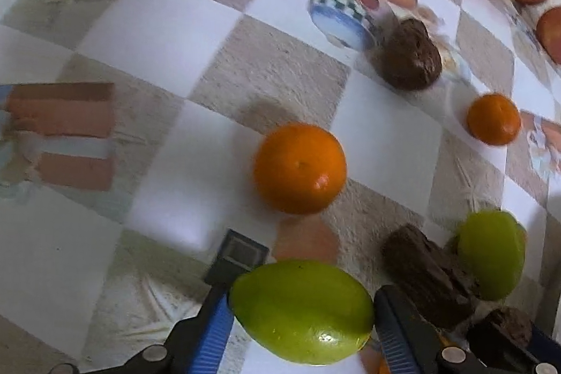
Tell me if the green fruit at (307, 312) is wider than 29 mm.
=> yes
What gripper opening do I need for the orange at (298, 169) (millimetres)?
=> 35
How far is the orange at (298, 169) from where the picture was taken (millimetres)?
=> 117
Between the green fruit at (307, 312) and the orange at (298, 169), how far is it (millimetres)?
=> 50
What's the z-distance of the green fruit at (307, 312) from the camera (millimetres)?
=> 100
